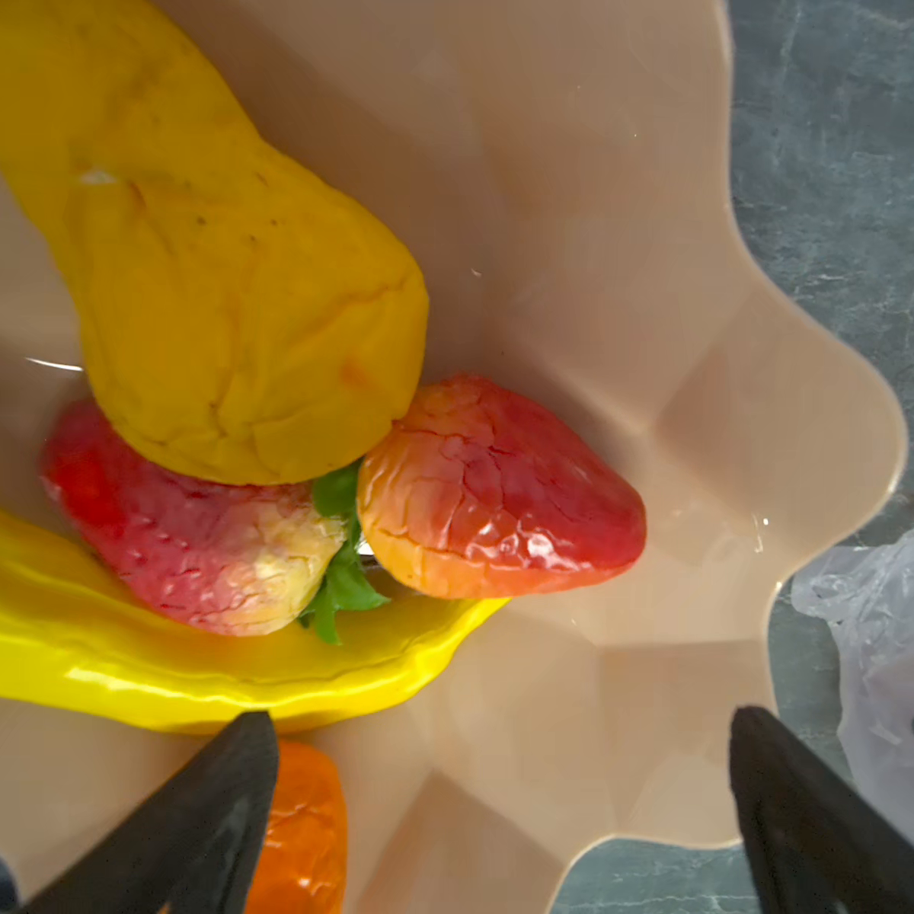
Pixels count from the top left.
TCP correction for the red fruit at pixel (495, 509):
0.2 centimetres right; 2.6 centimetres up.
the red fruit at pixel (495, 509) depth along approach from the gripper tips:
3.3 centimetres.
